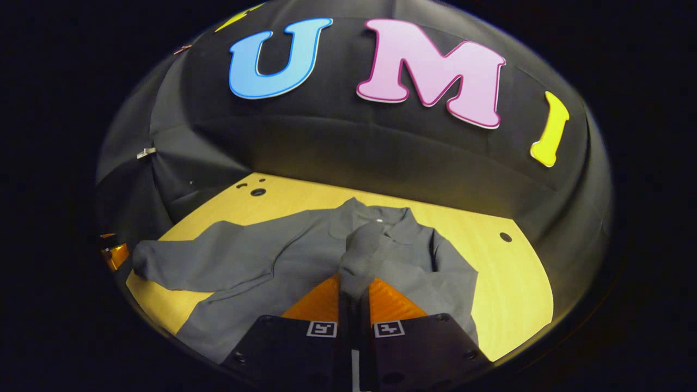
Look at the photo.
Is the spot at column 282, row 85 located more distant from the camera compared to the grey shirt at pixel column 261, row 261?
Yes
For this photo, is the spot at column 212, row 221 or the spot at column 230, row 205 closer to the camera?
The spot at column 212, row 221
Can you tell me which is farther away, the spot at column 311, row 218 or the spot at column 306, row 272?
The spot at column 311, row 218
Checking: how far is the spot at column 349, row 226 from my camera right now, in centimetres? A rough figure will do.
41 cm
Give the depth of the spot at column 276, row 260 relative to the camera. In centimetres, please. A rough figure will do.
30 cm
